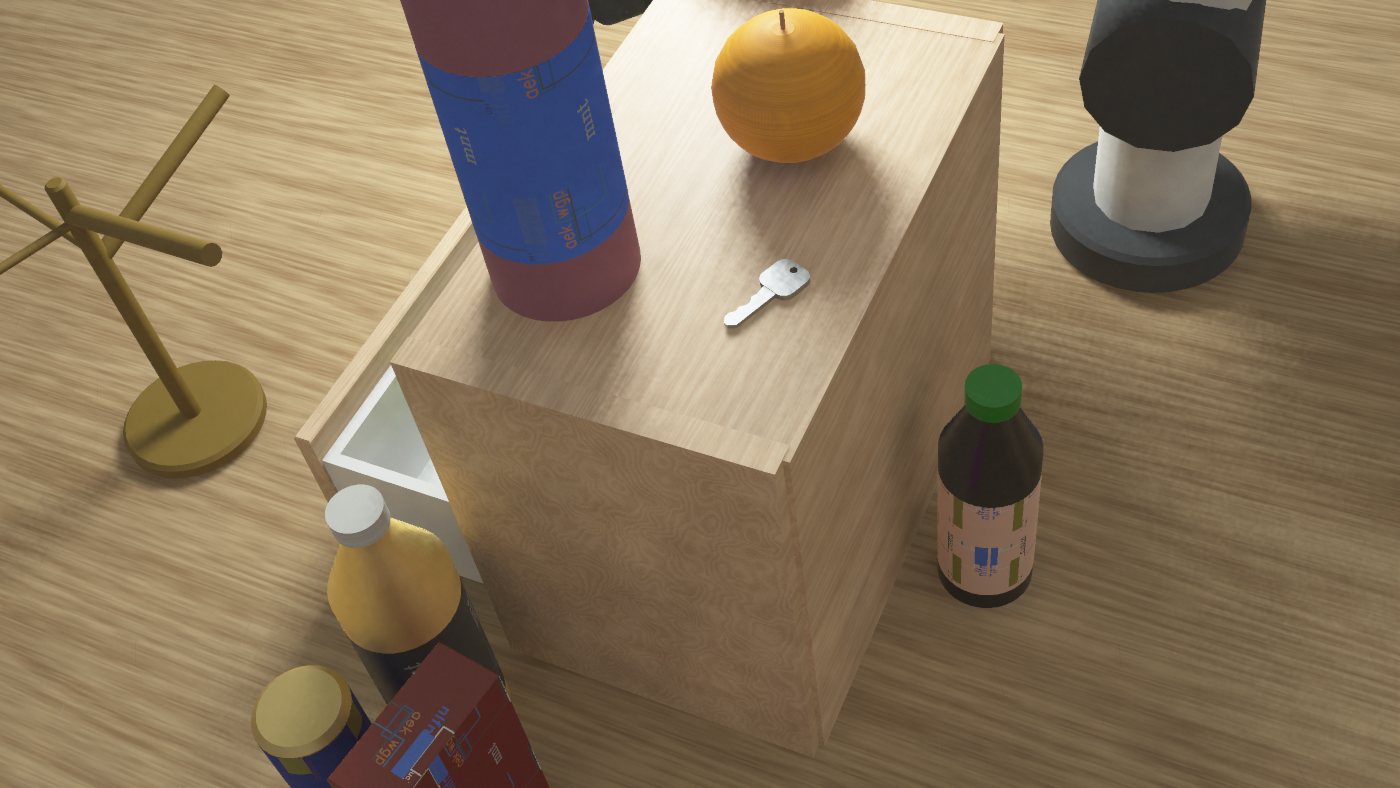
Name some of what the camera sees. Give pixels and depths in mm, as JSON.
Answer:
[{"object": "bottle", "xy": [397, 592], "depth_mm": 779}]

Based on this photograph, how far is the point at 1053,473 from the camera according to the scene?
97.8 cm

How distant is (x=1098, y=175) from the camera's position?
106.0 centimetres

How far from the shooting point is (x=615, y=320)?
2.400 feet

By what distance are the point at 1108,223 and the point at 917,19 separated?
0.936 feet

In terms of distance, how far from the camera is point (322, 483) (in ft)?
3.08

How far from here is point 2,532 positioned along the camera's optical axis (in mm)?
1051

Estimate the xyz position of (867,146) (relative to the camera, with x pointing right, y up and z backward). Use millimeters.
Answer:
(87, 129, -789)

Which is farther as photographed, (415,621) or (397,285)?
(397,285)

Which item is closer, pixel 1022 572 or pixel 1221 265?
pixel 1022 572

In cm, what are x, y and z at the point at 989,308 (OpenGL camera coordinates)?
(19.0, 5.6, -99.5)

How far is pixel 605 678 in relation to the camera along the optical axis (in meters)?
0.91

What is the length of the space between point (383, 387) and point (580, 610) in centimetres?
20.6

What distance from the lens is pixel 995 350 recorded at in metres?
1.05

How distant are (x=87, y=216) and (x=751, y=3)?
41.6 cm

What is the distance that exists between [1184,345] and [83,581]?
0.76 m

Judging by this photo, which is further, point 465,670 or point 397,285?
point 397,285

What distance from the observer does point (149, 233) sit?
0.86 meters
